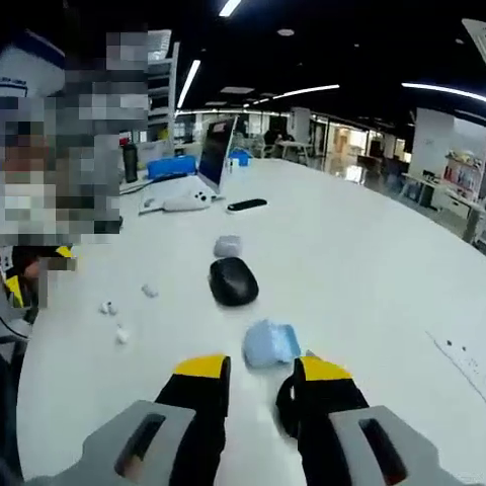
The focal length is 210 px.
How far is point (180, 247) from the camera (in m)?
0.390
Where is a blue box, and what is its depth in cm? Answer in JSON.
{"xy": [173, 167], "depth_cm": 97.7}
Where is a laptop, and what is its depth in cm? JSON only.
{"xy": [215, 151], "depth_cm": 64.1}
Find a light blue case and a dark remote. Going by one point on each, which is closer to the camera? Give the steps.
Light blue case: at (272, 344), depth ~ 19.3 cm
Dark remote: at (246, 204), depth ~ 55.9 cm
Compare the depths: 19.3 < 55.9
Answer: light blue case
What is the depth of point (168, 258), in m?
0.356
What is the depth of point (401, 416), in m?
0.139
